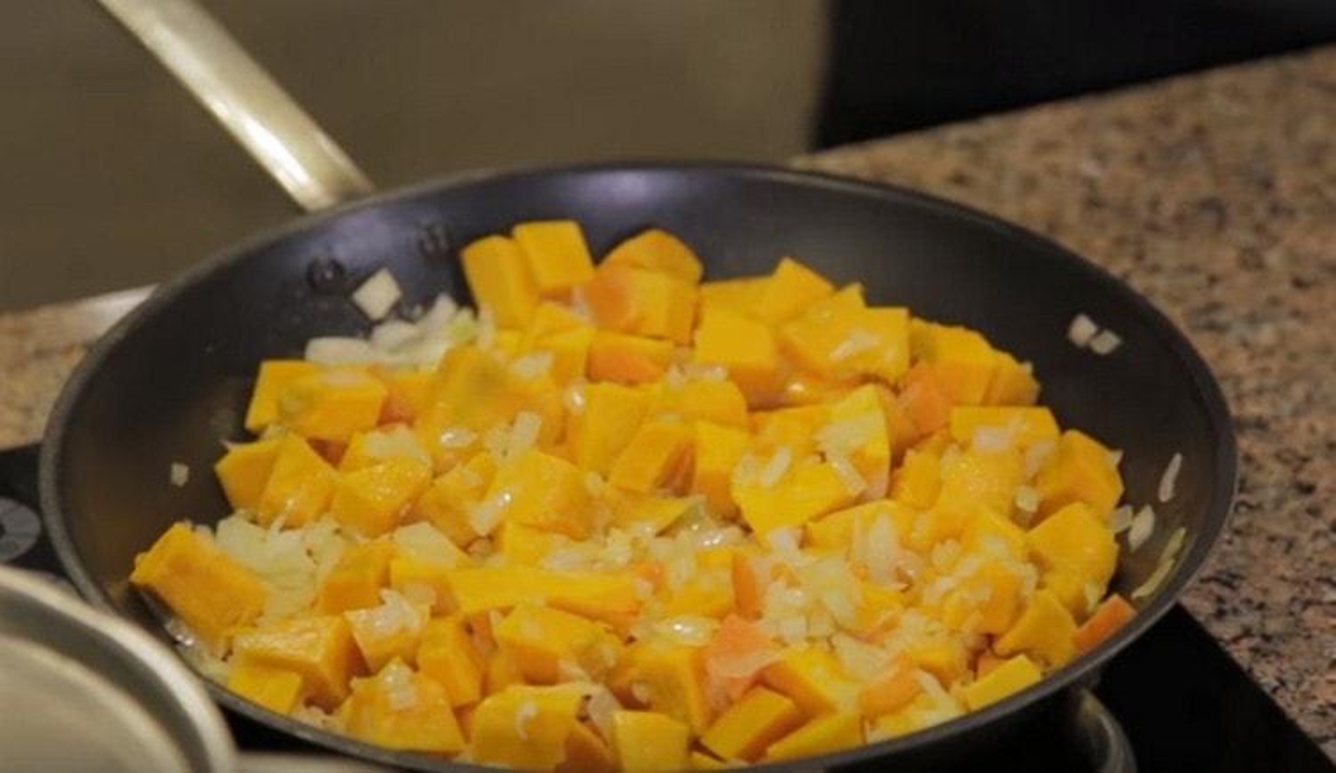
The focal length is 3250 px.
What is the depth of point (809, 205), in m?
0.85
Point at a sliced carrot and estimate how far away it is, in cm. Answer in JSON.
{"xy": [738, 656], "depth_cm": 69.4}
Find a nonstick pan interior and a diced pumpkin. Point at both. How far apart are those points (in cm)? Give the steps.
Nonstick pan interior: at (727, 228), depth ≈ 85.2 cm
Diced pumpkin: at (545, 590), depth ≈ 70.7 cm
Difference in the image plane ≈ 9.6 cm
Depth difference = 85.2 - 70.7 = 14.5 cm
Total distance = √(difference in the image plane² + depth difference²) = √(9.6² + 14.5²) = 17.4 cm
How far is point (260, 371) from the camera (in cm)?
80.7
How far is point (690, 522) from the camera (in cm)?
75.9
